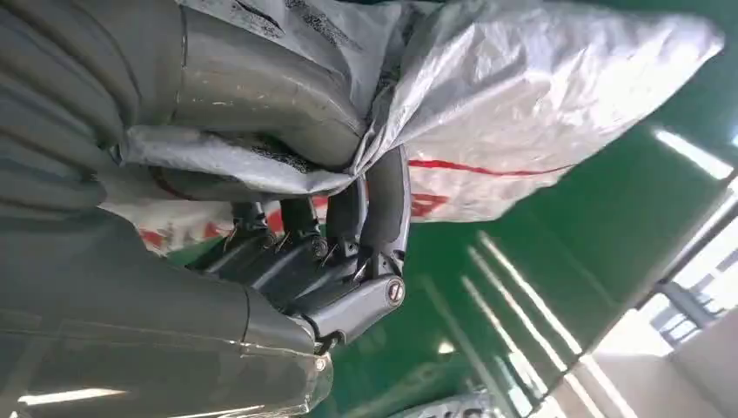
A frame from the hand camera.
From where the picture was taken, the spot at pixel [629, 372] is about 332.9 cm away.
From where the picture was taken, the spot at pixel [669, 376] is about 328.0 cm away.
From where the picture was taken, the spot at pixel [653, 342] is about 351.2 cm away.
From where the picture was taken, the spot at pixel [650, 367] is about 334.6 cm away.
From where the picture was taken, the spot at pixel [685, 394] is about 317.8 cm away.
